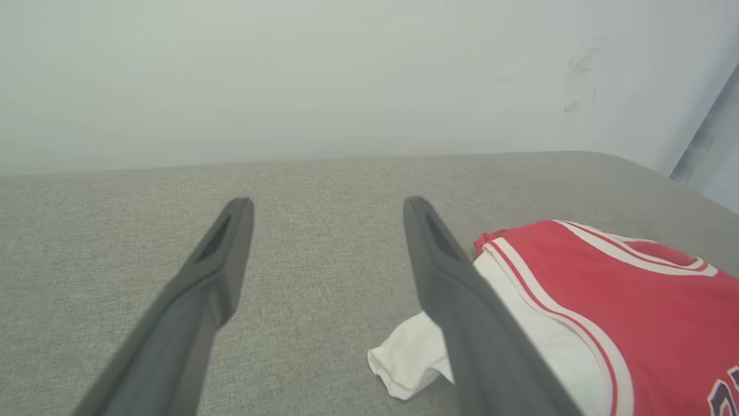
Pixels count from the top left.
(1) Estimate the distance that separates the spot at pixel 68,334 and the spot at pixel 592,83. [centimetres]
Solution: The distance separating the spot at pixel 68,334 and the spot at pixel 592,83 is roughly 95.0 cm.
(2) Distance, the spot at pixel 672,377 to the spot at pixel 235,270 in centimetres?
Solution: The estimated distance from the spot at pixel 235,270 to the spot at pixel 672,377 is 26.7 cm.
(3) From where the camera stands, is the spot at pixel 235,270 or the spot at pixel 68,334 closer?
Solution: Of the spot at pixel 68,334 and the spot at pixel 235,270, the one nearer the lens is the spot at pixel 235,270.
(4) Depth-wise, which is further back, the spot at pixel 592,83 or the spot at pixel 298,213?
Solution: Of the pair the spot at pixel 592,83 and the spot at pixel 298,213, the one farther out is the spot at pixel 592,83.
